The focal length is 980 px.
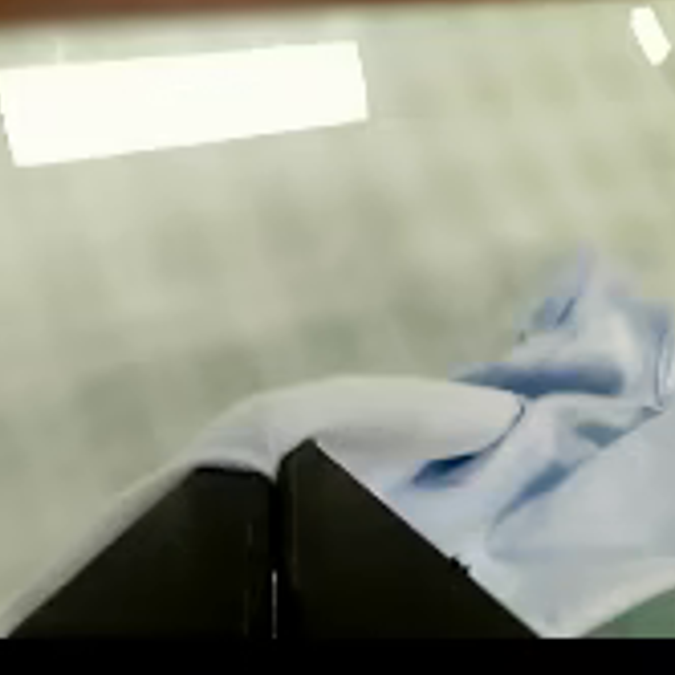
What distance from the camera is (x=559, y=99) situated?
0.792 metres

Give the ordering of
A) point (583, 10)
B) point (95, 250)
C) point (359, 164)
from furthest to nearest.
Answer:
1. point (583, 10)
2. point (359, 164)
3. point (95, 250)

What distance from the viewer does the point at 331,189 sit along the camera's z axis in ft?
2.153

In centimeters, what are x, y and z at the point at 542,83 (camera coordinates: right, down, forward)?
(16.5, -20.5, 79.0)

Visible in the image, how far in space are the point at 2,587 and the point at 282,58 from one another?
391mm

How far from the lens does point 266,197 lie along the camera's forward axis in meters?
0.630

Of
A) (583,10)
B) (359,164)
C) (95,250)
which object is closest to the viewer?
(95,250)

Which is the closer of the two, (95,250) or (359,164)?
(95,250)

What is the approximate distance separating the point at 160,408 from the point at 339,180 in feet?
0.686

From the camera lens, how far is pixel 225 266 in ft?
1.973

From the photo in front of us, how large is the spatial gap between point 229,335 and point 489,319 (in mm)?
193

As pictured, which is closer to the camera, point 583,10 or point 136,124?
point 136,124

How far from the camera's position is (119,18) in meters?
0.619

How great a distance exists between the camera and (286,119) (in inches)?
25.84

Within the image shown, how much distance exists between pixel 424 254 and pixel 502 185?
100 mm

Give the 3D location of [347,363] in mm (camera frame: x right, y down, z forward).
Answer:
(6, 17, 616)

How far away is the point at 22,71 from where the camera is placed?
0.572m

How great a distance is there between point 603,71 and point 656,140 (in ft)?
0.241

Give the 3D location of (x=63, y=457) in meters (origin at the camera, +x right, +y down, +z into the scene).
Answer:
(-0.147, 0.065, 0.519)

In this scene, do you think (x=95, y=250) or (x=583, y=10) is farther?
(x=583, y=10)

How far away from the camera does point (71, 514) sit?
1.675 feet

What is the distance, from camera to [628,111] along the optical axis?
828 millimetres

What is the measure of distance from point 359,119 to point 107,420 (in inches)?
11.34
